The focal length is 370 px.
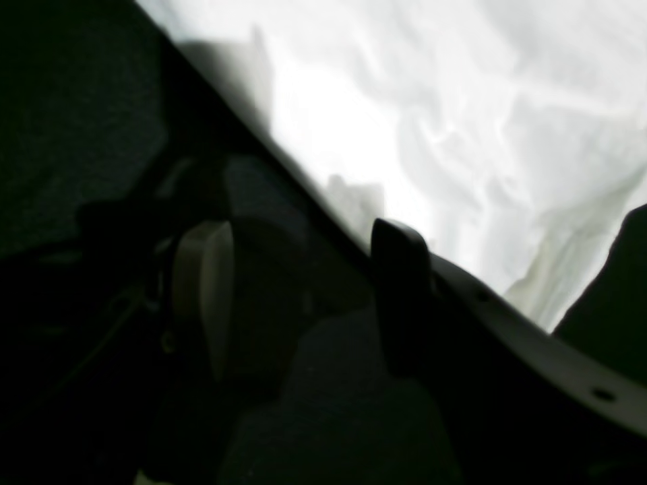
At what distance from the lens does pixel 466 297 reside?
0.076 m

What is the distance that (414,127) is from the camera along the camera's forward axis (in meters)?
0.170

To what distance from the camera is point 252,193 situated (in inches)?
6.06

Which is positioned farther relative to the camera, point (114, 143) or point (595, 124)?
point (595, 124)

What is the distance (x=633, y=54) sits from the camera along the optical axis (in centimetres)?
20.9

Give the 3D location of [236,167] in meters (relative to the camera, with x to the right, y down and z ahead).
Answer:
(-0.036, -0.031, 0.149)

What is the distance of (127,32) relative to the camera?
0.121 meters

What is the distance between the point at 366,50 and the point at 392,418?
20.3cm

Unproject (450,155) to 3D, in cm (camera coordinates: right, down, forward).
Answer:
(6.0, -4.2, 18.2)

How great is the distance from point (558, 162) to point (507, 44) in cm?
6.9

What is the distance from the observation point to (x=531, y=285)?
0.724 ft

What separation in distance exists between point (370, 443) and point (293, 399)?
0.228 feet

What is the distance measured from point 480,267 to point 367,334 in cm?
7.3

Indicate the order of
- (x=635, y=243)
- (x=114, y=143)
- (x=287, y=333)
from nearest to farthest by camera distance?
1. (x=114, y=143)
2. (x=287, y=333)
3. (x=635, y=243)

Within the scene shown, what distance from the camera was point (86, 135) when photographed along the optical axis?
0.125 meters

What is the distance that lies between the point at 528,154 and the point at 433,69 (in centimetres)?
7.4

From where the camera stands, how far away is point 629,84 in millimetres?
213

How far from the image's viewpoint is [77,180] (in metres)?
0.127

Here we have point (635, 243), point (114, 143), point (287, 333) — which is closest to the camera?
point (114, 143)

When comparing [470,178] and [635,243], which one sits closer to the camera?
[470,178]

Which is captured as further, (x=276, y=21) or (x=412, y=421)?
(x=412, y=421)

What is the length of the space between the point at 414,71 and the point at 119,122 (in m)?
0.122

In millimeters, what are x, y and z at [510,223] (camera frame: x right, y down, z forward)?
(100, -10, 207)
